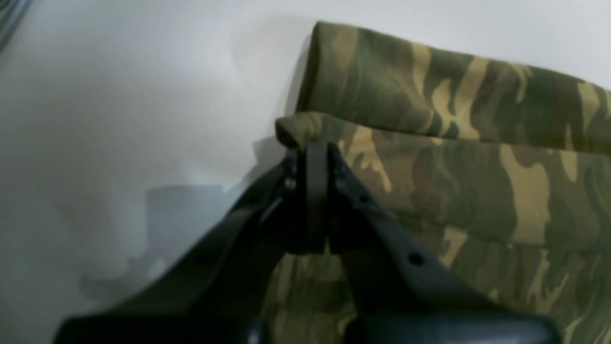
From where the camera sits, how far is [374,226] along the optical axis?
2.86 inches

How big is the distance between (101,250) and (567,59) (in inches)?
12.20

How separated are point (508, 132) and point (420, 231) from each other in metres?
0.089

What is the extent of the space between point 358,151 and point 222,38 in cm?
10.2

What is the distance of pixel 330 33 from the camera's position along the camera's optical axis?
0.464 ft

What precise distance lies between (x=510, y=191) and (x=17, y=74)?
0.320 meters

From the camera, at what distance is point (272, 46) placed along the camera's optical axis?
0.490 ft

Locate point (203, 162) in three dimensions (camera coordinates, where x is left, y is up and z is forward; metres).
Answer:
(0.065, 0.008, 0.158)

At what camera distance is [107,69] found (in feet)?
0.514

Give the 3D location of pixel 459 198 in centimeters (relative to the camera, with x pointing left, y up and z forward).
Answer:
(-8.7, -1.4, 15.1)

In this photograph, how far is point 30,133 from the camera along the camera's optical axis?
163 mm

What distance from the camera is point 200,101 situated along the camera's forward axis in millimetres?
155

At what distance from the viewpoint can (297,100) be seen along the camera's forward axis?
14.9 centimetres

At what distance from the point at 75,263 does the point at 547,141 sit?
1.050 feet

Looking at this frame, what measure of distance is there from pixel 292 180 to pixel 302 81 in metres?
0.075

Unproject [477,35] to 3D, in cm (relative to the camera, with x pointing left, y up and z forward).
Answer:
(-9.9, 8.3, 15.3)

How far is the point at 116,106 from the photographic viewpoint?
0.158 meters

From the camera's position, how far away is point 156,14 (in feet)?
0.498
